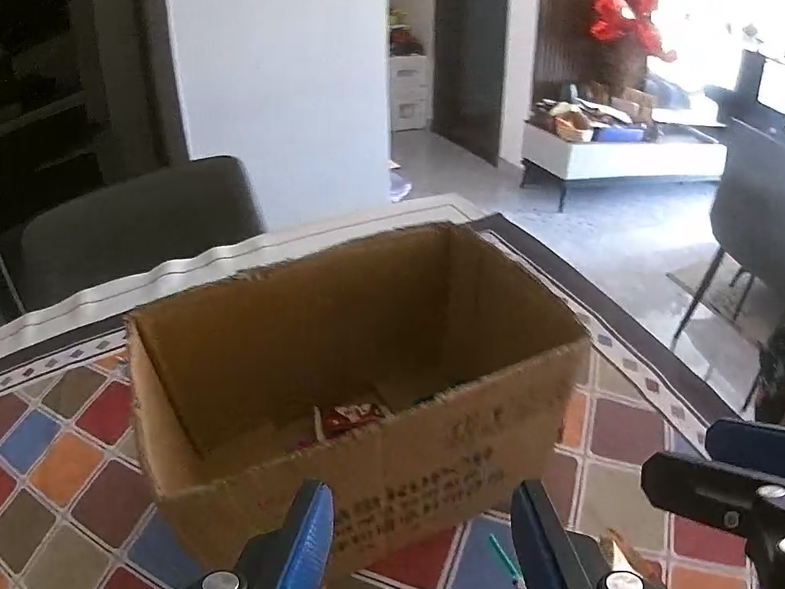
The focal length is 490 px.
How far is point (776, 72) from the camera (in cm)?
235.6
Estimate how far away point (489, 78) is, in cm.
272.4
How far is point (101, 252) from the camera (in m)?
0.57
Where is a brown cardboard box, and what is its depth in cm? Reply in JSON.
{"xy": [425, 321], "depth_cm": 38.5}
